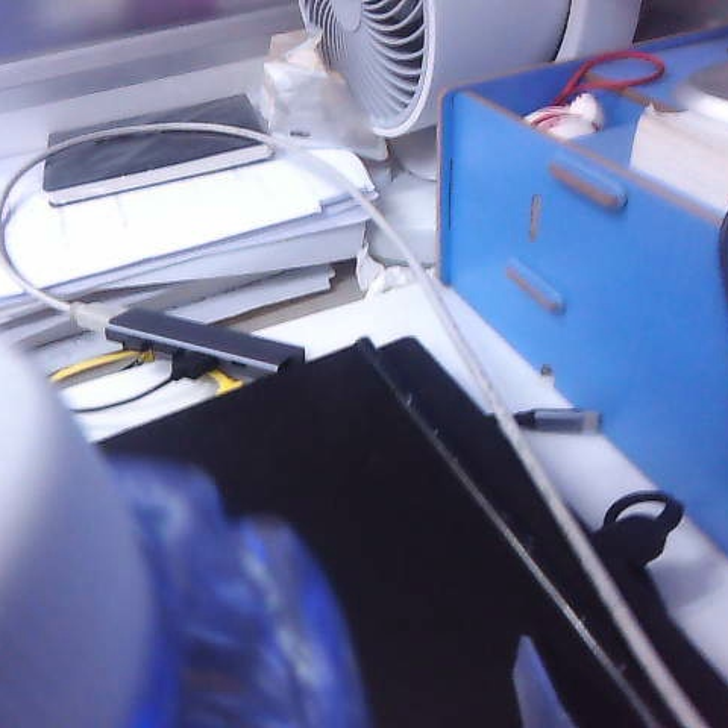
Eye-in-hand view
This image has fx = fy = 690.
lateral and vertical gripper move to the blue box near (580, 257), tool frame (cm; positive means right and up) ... (11.5, -3.5)
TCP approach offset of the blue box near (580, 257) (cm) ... 21.6
